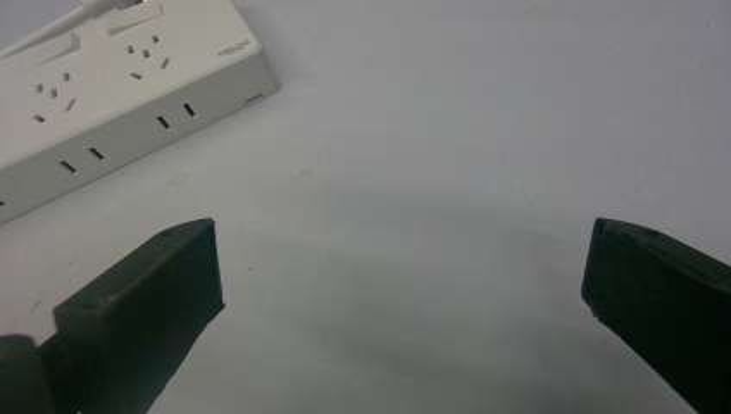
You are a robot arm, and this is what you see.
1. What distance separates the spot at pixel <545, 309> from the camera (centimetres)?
11.4
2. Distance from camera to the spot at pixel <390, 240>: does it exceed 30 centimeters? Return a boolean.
false
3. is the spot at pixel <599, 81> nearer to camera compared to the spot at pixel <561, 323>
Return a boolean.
false
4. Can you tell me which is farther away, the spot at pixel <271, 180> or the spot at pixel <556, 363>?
spot at pixel <271, 180>
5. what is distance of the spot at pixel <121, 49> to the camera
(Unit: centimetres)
17.9
